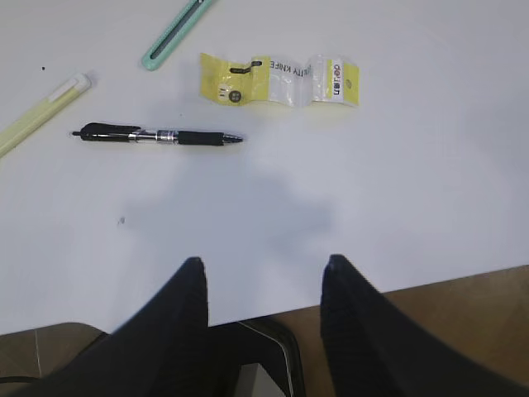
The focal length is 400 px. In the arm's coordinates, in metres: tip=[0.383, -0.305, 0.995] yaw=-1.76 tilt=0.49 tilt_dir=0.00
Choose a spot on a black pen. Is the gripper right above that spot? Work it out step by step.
Black pen: pixel (94, 131)
Where the gripper would land: (282, 226)
Gap right in the picture ≈ -0.159 m
Gap up in the picture ≈ 0.081 m
Picture right, in the arm's axes = (cos(yaw), sin(yaw)) = (cos(-1.76), sin(-1.76)) = (-0.188, -0.982)
Picture up, in the arm's axes = (-sin(yaw), cos(yaw)) = (0.982, -0.188)
Move = gap right · picture right + gap up · picture up = -0.159 · (-0.188, -0.982) + 0.081 · (0.982, -0.188) = (0.109, 0.141) m
Goal = tip + move = (0.383, -0.305) + (0.109, 0.141) = (0.492, -0.164) m
Length of the move = √(0.109² + 0.141²) = 0.178 m
Lined up (within 0.02 m)? 0.178 ≥ 0.02, so no
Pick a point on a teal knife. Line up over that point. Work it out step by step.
Teal knife: pixel (192, 12)
Where the gripper would land: (282, 226)
Gap right in the picture ≈ -0.078 m
Gap up in the picture ≈ 0.187 m
Picture right, in the arm's axes = (cos(yaw), sin(yaw)) = (cos(-1.76), sin(-1.76)) = (-0.188, -0.982)
Picture up, in the arm's axes = (-sin(yaw), cos(yaw)) = (0.982, -0.188)
Move = gap right · picture right + gap up · picture up = -0.078 · (-0.188, -0.982) + 0.187 · (0.982, -0.188) = (0.198, 0.041) m
Goal = tip + move = (0.383, -0.305) + (0.198, 0.041) = (0.581, -0.264) m
Length of the move = √(0.198² + 0.041²) = 0.202 m
Already lined up (within 0.02 m)? 0.202 ≥ 0.02, so no
